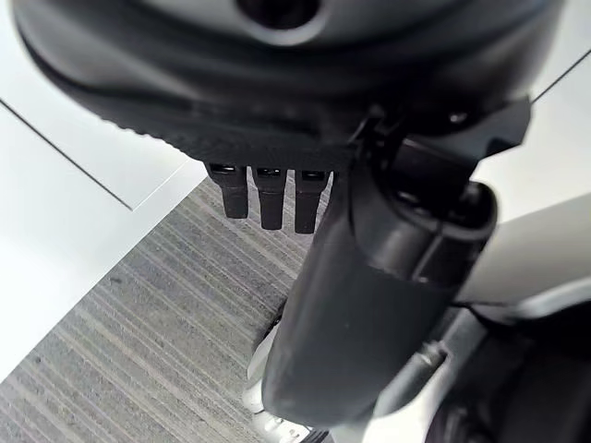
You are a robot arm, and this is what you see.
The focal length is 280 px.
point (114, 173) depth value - 475 millimetres
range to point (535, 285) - 61 millimetres
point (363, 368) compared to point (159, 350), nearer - point (363, 368)
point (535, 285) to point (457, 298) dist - 16 millimetres
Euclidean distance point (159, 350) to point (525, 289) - 659 millimetres
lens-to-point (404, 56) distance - 48 millimetres
